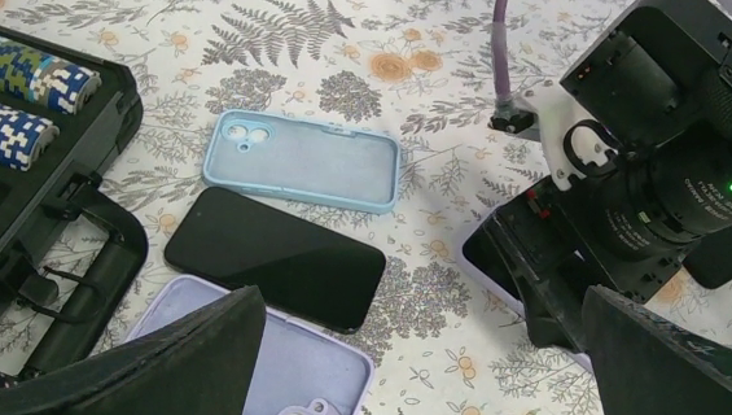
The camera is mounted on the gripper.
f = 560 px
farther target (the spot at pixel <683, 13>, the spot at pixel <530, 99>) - The spot at pixel <530, 99>.
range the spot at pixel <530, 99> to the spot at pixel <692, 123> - 110 mm.
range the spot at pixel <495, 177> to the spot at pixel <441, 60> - 148 mm.
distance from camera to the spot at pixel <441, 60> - 564 mm.
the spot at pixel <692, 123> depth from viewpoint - 249 mm.
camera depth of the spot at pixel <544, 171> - 498 mm.
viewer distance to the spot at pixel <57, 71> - 398 mm.
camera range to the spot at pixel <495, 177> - 488 mm.
